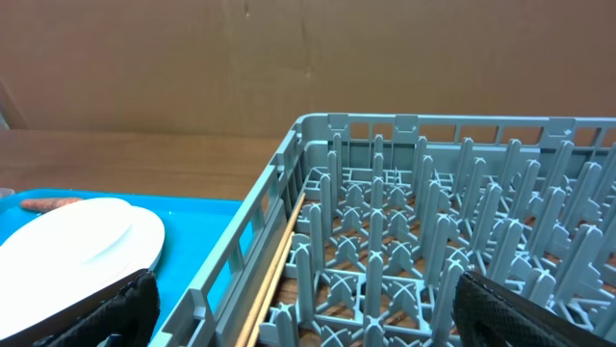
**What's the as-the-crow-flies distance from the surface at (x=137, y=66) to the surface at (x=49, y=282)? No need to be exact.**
50 cm.

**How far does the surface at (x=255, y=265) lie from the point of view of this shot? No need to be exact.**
27 cm.

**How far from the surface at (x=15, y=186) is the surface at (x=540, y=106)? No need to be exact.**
90 cm.

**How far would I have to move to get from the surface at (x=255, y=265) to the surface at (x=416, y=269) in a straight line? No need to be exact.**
16 cm.

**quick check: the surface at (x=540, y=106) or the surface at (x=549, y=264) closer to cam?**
The surface at (x=549, y=264).

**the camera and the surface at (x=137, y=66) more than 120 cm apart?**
No.

